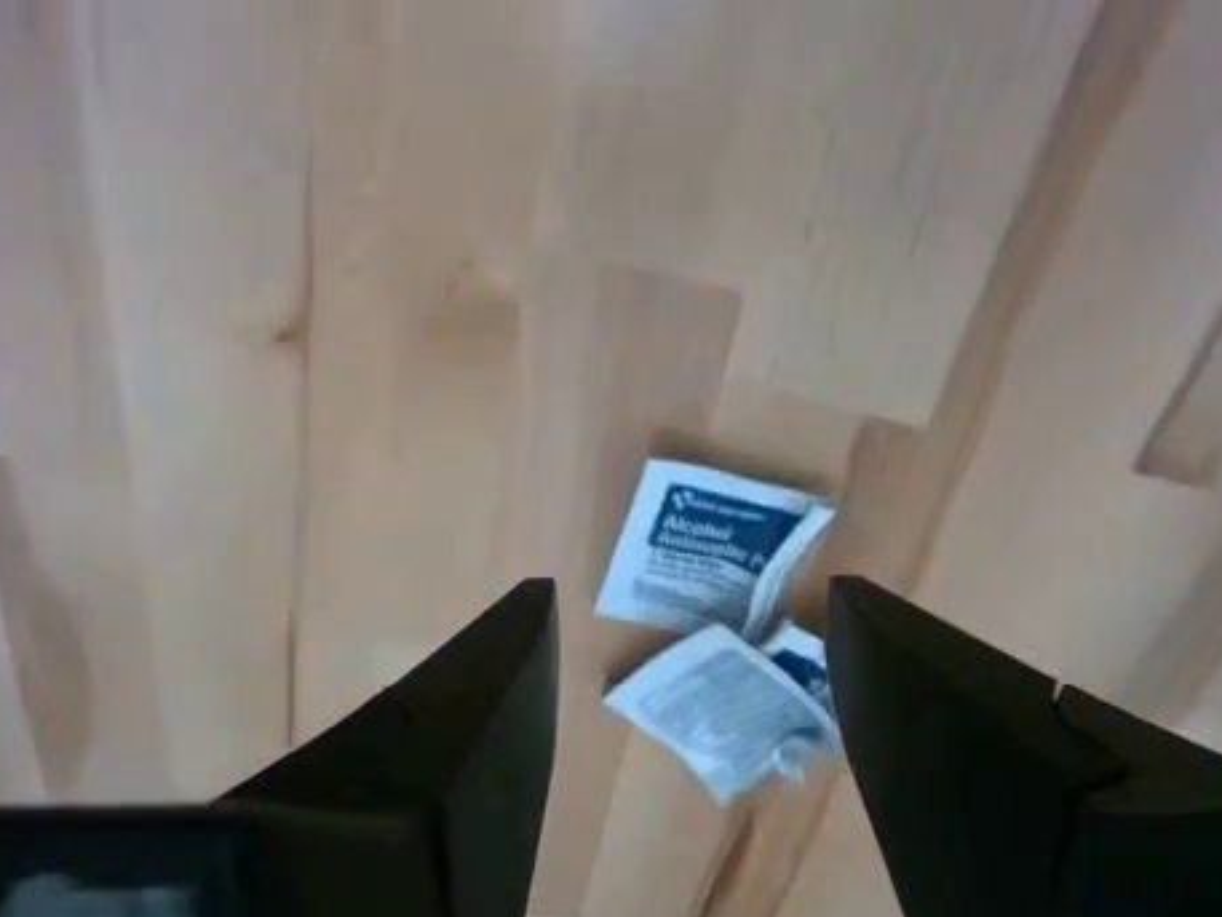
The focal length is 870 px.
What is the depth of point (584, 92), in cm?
15.6
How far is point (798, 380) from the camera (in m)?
0.179
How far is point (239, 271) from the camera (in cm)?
18.0
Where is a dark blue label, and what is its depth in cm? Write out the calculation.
Position in the image: (715, 525)
Opposite edges: (658, 512), (779, 544)
Size in pixels = sqrt((779 - 658)^2 + (544 - 512)^2) = 125 px
True size ≈ 2.9 cm
Distance from the camera = focal length * true size / size in pixels = 870 * 2.9 / 125 = 20.2 cm
